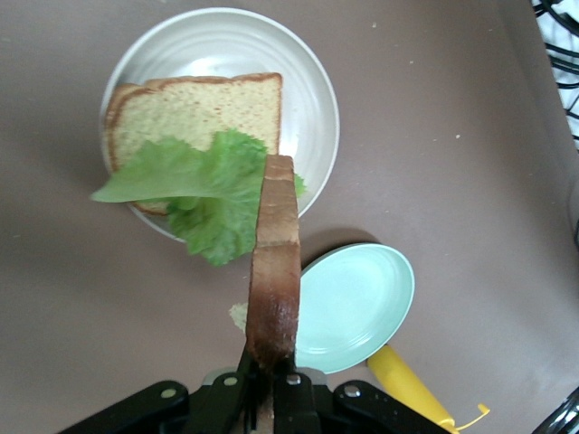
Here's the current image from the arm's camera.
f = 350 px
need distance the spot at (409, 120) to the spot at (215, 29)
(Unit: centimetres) 22.9 cm
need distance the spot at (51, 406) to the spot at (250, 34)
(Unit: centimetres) 41.4 cm
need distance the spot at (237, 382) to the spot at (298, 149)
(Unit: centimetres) 26.3 cm
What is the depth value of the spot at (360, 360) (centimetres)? 50.3 cm
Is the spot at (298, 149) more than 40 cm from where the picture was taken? no
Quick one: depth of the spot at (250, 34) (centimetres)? 27.8 cm
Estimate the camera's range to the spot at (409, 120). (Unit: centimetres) 39.1 cm
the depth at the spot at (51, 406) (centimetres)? 36.2 cm
